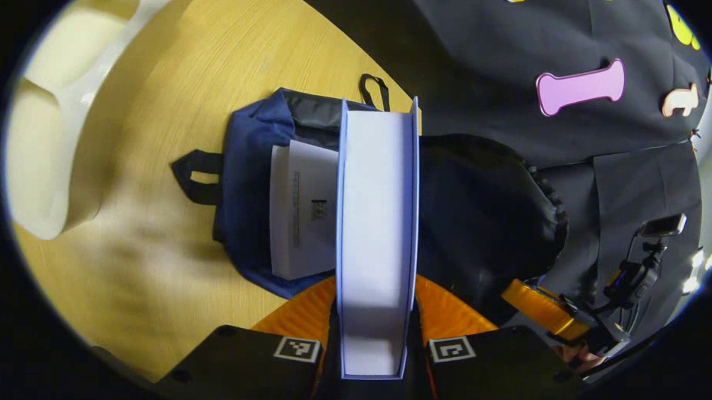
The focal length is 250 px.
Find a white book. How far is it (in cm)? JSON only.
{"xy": [378, 135], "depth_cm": 12.7}
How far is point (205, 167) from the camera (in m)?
0.214
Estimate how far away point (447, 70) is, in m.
0.515
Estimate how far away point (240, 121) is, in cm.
23.6
